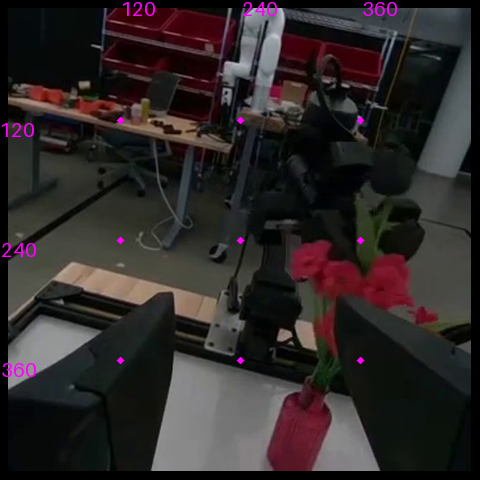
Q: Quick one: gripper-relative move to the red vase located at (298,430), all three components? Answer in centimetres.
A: 7.8 to the right, 31.5 down and 28.4 forward
